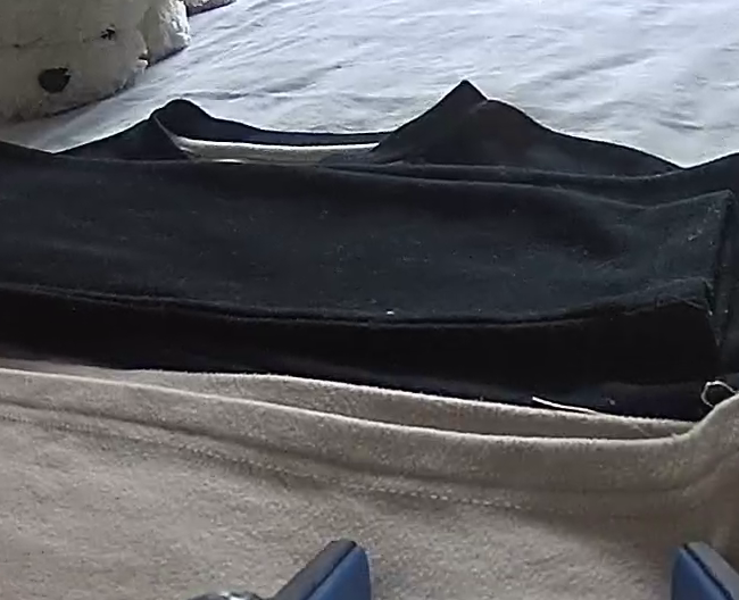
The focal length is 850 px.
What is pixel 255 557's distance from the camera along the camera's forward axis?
168 millimetres

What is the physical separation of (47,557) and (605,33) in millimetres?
446

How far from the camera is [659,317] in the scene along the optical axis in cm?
19.5

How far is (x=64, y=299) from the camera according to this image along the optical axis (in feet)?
0.837

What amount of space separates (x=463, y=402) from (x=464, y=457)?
0.016 metres

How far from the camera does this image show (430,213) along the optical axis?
28.5cm

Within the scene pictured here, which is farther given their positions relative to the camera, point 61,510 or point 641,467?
point 61,510

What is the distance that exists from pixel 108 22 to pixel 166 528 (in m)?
0.416

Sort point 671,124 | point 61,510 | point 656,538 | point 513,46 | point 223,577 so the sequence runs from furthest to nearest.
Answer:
point 513,46
point 671,124
point 61,510
point 223,577
point 656,538

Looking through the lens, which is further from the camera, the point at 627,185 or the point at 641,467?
the point at 627,185

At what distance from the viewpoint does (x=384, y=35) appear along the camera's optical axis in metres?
0.543

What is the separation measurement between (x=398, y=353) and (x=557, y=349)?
40mm

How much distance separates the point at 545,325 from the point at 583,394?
23 mm

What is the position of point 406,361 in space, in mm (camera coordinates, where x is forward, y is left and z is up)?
(214, -9, -16)

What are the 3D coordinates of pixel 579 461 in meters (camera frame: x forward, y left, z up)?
(0.162, -0.041, -0.032)

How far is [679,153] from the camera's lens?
1.082 feet

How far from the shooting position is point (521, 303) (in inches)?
8.89

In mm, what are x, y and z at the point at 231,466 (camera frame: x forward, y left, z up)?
(192, 33, -38)

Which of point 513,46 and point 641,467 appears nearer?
point 641,467

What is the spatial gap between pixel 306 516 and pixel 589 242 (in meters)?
0.129

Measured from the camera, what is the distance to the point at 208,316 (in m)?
0.234

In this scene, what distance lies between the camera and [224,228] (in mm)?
297

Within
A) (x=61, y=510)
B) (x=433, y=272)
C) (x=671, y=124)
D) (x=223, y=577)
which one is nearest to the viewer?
(x=223, y=577)
